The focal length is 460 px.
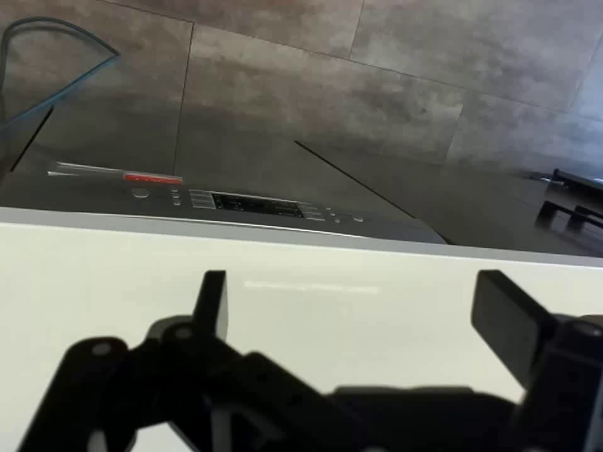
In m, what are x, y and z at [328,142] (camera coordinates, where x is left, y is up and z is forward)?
(-0.081, 0.259, 1.445)

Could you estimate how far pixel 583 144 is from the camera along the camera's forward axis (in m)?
1.821

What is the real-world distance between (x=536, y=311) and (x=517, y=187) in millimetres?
1377

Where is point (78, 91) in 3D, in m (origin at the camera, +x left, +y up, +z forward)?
(0.570, 0.343, 1.138)

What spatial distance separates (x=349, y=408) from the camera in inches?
3.47

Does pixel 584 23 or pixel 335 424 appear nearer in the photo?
pixel 335 424

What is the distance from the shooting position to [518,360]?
0.138 metres

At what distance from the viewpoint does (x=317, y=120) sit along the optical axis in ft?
4.610

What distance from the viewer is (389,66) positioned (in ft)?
4.659

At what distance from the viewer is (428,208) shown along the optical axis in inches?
34.51

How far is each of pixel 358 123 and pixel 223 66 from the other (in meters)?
0.455

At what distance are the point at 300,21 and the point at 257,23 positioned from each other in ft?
0.405

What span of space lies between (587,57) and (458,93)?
50.6 centimetres

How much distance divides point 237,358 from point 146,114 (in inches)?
47.70

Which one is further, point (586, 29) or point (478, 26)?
point (586, 29)

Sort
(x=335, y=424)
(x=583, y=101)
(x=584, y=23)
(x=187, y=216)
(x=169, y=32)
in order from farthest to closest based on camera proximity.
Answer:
1. (x=583, y=101)
2. (x=584, y=23)
3. (x=169, y=32)
4. (x=187, y=216)
5. (x=335, y=424)

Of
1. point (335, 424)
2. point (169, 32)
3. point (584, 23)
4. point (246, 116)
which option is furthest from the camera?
point (584, 23)

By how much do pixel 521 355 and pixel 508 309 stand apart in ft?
0.044

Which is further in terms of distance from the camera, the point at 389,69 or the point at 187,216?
the point at 389,69

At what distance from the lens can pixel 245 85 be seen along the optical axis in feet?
4.227

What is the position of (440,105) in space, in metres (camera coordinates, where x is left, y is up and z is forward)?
(-0.446, 0.391, 1.533)

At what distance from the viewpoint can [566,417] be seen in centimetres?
8.3

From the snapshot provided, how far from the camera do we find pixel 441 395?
0.322ft
